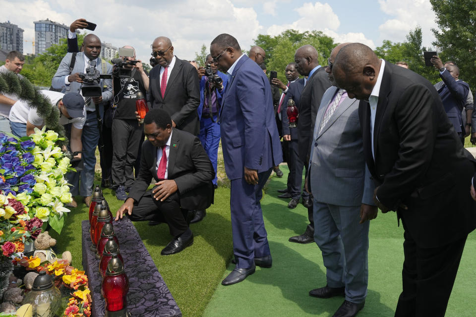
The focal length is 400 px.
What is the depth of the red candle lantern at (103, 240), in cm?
305.7
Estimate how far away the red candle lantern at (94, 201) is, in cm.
385.7
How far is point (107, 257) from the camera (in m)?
2.717
